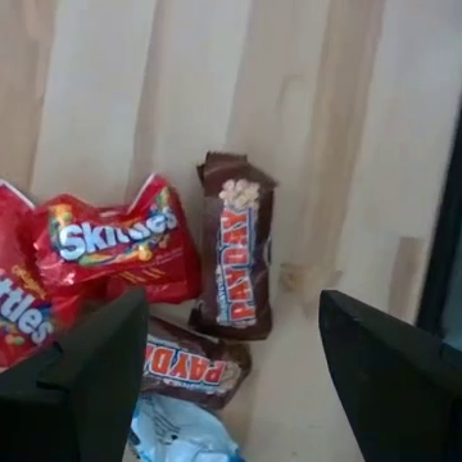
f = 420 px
(1) Based on this photo, does the end effector appear left of the brown PayDay bar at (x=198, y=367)? (yes/no)
Solution: no
(2) Looking through the camera, how would the brown-and-red peanut candy packet at (x=232, y=312) have to move, left/right, up/down and forward/back, to end up at the brown PayDay bar at (x=198, y=367)? [cm]
Solution: 1.7 left / 2.8 down / 0.1 forward
